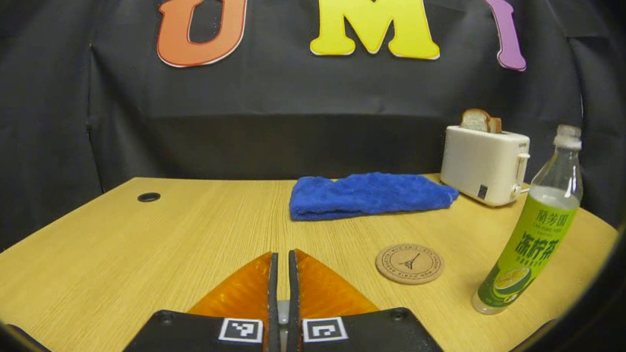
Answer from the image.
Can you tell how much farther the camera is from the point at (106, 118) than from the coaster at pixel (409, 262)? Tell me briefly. Looks like 9.6 inches.
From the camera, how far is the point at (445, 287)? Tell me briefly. The camera is 8.4 inches from the point at (445, 287).
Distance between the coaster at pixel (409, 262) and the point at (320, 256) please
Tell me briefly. Looks like 4.4 inches.
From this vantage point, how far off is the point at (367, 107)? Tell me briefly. That's 20.6 inches.
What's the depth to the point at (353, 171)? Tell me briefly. Close to 22.7 inches.
